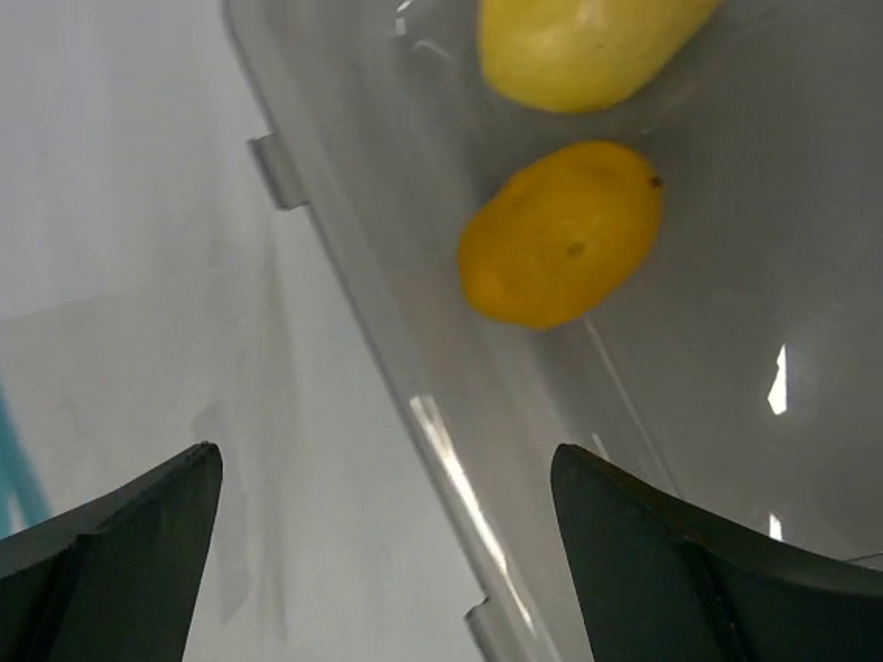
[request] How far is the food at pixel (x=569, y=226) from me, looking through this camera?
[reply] 228 millimetres
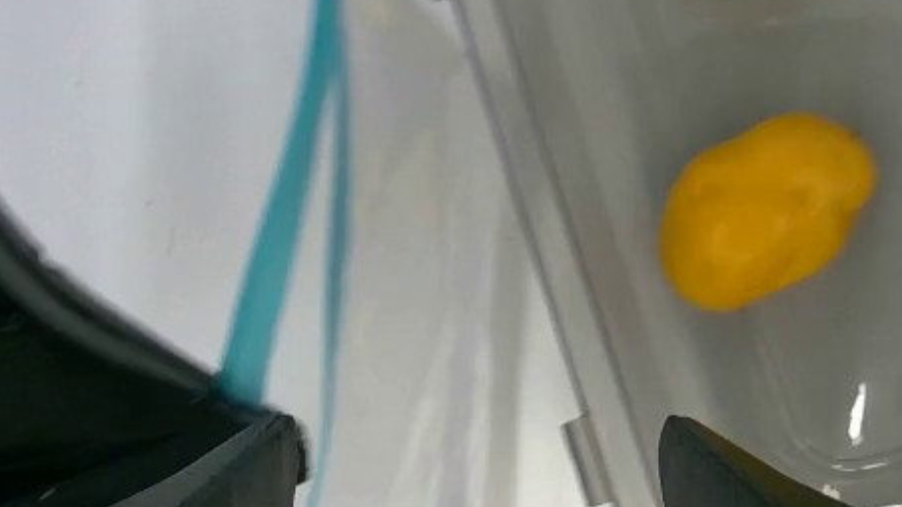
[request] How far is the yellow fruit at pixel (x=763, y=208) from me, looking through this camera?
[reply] 306 millimetres
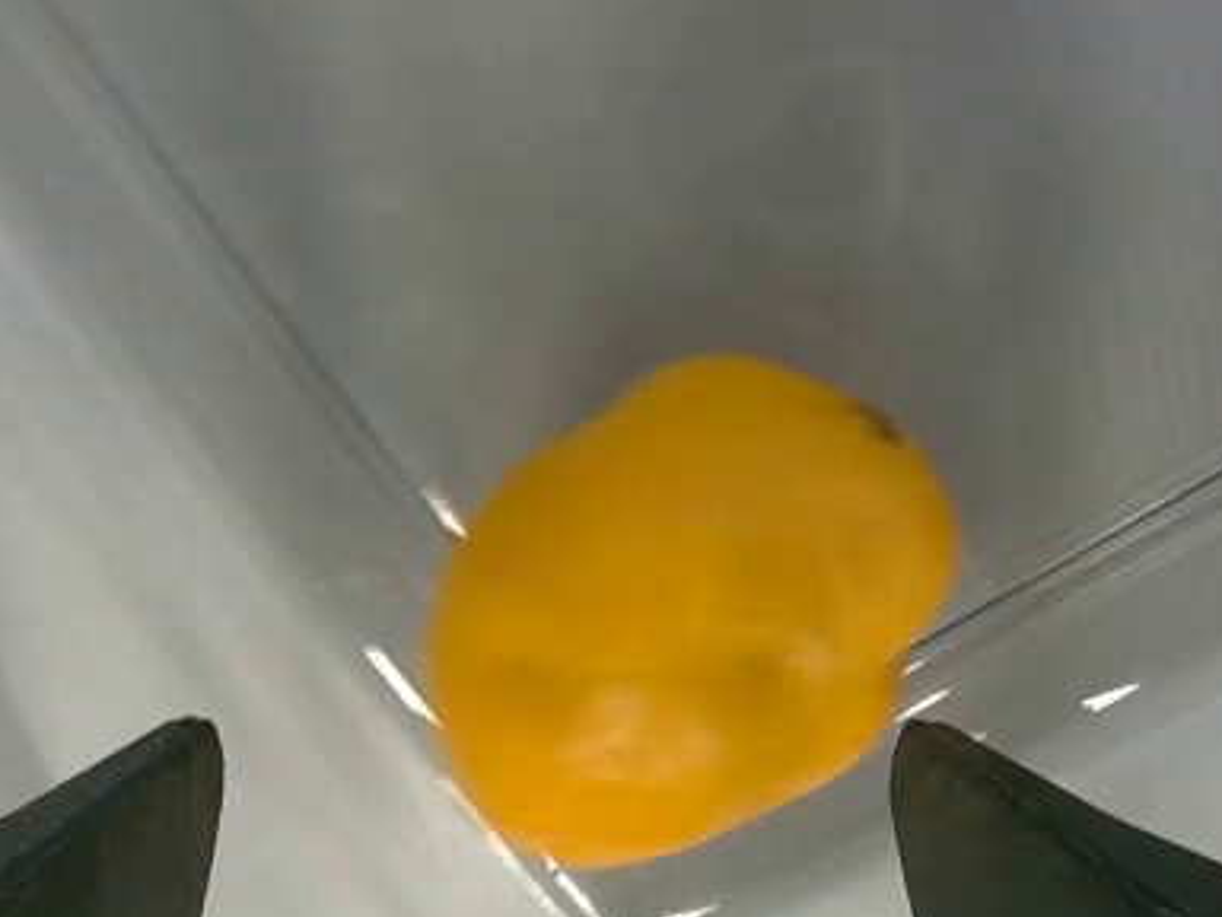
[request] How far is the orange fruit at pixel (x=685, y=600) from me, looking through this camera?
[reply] 175 millimetres
